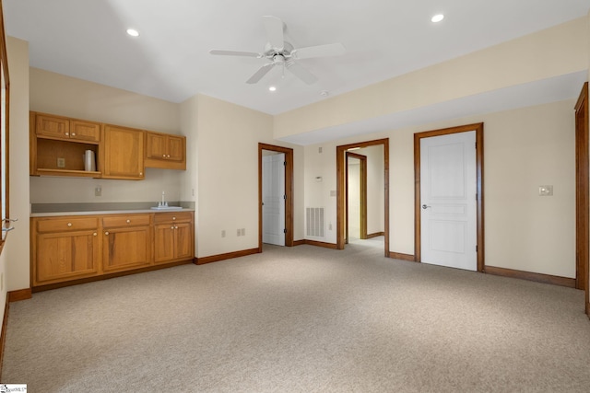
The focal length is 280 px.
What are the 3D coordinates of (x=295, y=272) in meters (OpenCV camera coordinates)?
(0.01, 1.12, 4.11)

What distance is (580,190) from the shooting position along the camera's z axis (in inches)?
131

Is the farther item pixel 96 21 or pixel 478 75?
pixel 478 75

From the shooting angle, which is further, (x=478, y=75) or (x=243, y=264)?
(x=243, y=264)

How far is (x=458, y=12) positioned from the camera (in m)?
2.63

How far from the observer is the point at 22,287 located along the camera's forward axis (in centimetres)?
301

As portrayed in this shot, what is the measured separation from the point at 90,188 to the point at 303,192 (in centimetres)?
407

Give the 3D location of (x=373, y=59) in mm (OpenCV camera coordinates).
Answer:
(985, -1717, 3494)

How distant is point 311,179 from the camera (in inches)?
257

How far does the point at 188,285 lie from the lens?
11.5 ft

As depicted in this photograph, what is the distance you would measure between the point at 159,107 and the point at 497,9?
15.9ft

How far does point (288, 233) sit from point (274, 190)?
110cm

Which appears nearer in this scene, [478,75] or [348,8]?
[348,8]

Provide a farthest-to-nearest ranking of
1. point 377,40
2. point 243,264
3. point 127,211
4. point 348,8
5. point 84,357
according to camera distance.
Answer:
point 243,264 → point 127,211 → point 377,40 → point 348,8 → point 84,357

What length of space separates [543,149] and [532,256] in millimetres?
1413

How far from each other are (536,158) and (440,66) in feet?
5.83

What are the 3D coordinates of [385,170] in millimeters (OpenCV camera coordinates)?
(1670, -475, 5141)

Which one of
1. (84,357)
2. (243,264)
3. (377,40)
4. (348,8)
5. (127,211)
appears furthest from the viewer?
(243,264)

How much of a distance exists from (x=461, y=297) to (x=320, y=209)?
359cm

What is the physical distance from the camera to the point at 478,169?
13.5 feet

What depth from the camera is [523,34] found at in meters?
2.97

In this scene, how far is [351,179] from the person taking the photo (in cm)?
777

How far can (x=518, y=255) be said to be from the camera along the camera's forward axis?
3.81m
